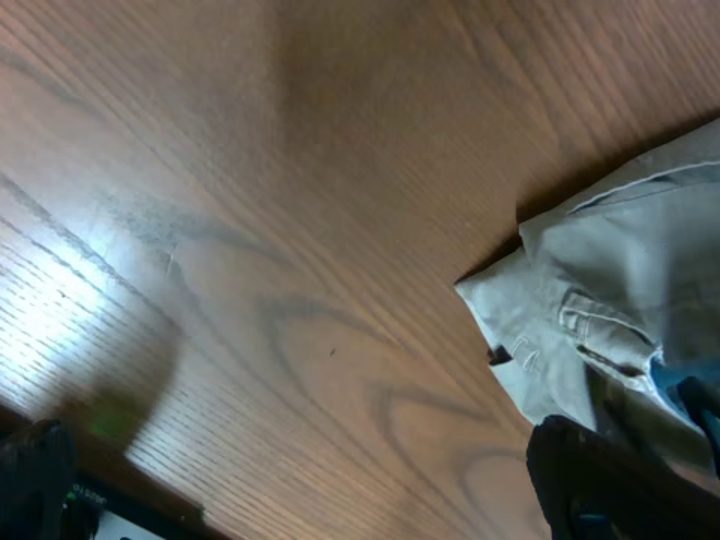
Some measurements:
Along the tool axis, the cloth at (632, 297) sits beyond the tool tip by 19 cm.
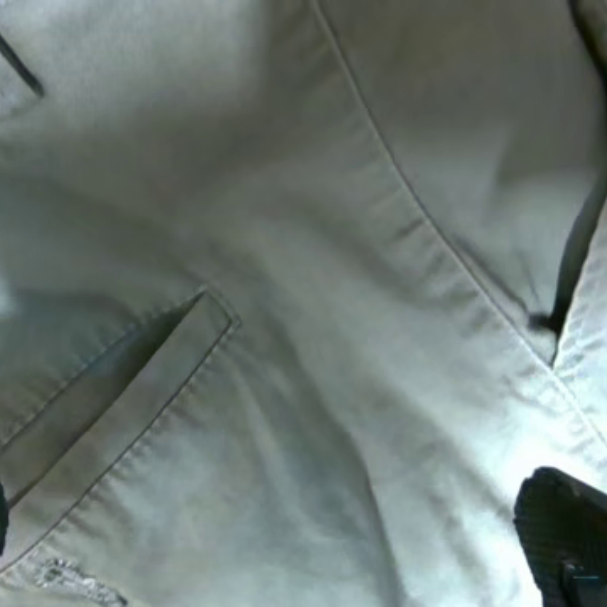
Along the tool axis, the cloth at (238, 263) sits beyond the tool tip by 7 cm.
